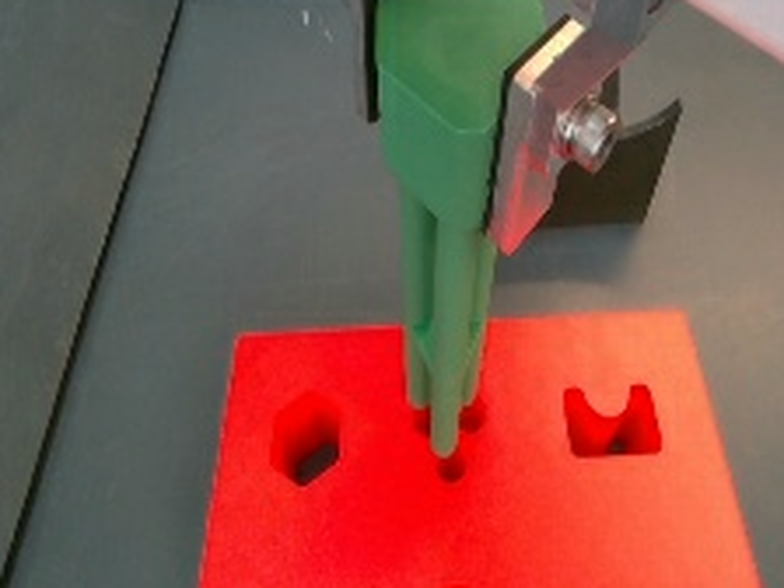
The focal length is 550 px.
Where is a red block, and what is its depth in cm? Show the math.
Pixel: (586, 519)
Opposite edges: (211, 509), (736, 509)
Size in the image = 736 − 211 = 525 px
Physical size ≈ 22.6 cm
Depth = focal length × physical size / size in the image = 550 × 22.6 / 525 = 23.7 cm
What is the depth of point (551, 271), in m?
0.349
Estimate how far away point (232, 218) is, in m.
0.382
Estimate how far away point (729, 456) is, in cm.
29.0
